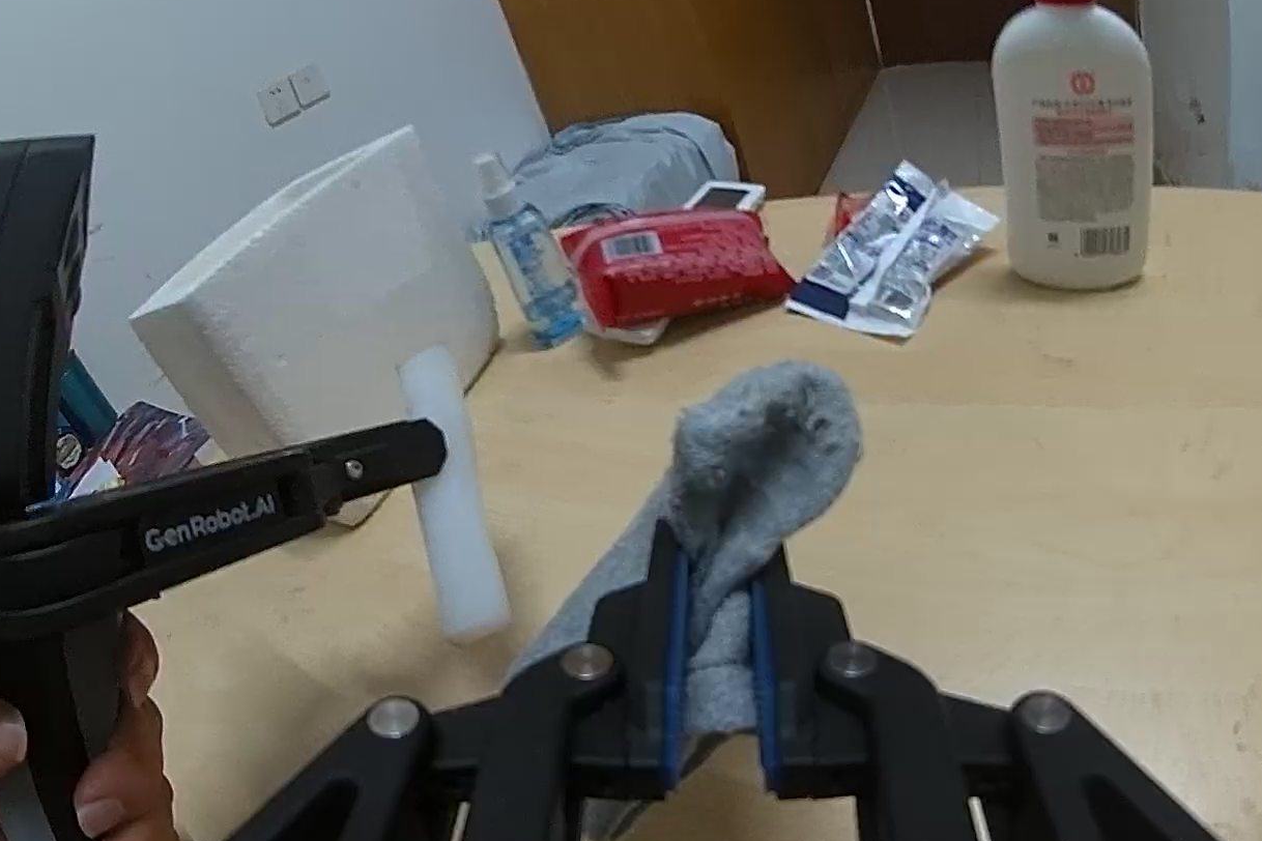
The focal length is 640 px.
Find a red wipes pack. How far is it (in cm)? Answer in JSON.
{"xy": [659, 265], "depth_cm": 33.4}
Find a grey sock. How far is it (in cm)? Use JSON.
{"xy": [763, 457], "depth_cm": 10.7}
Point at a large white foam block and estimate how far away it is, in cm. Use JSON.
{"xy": [285, 336], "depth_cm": 26.3}
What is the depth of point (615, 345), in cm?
37.7
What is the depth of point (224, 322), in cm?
23.1
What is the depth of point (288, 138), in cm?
103.5
